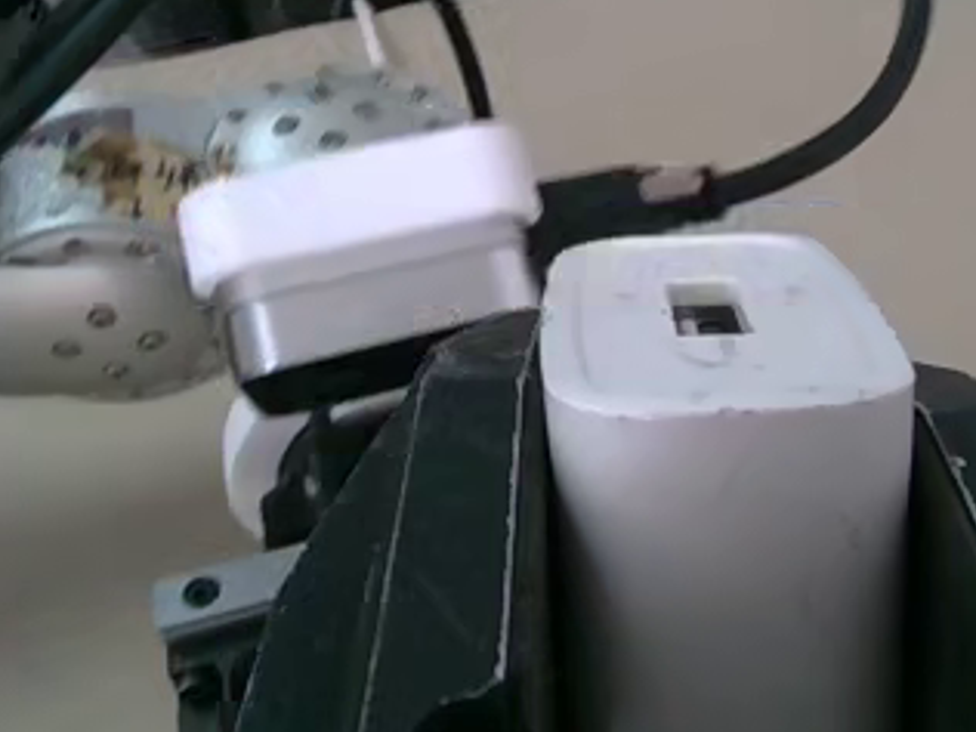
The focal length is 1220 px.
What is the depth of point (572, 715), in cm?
7.6
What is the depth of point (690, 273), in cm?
8.7
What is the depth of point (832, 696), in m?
0.073
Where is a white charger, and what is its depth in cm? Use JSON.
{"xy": [721, 535], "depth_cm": 7.0}
